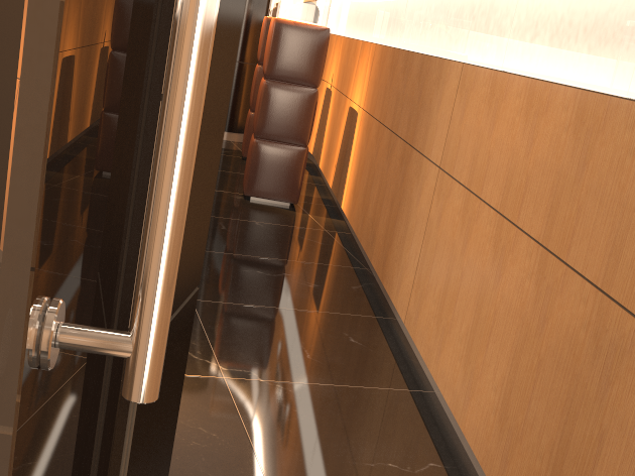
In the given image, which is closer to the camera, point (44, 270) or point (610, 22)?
point (44, 270)

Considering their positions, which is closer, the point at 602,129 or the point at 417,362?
the point at 602,129

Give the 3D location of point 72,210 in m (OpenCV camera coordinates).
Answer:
(-0.17, -0.02, 0.61)

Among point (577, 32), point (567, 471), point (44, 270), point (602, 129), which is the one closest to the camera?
point (44, 270)

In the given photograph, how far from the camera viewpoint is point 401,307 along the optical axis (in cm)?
474

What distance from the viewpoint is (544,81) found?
3200 mm

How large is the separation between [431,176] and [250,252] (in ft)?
5.57

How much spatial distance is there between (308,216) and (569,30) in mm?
4436

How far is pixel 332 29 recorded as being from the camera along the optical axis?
10.1m

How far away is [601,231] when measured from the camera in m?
2.53

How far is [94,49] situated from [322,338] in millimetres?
3941

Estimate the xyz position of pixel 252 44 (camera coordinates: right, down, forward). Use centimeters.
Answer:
(-76, -226, 1055)

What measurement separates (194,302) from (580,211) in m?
1.39

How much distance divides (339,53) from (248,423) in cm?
648

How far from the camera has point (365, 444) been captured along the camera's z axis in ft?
11.1

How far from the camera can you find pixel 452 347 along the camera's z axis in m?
3.73

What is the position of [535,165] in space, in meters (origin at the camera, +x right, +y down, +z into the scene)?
(0.76, -0.25, 3.13)

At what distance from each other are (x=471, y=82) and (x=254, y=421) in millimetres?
1852

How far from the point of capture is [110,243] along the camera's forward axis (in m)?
0.90

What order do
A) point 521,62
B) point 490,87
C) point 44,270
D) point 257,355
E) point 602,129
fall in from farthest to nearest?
point 257,355
point 490,87
point 521,62
point 602,129
point 44,270

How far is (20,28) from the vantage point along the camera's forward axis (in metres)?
1.34

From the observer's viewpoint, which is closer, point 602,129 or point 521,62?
point 602,129

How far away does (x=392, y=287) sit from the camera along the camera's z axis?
503 cm
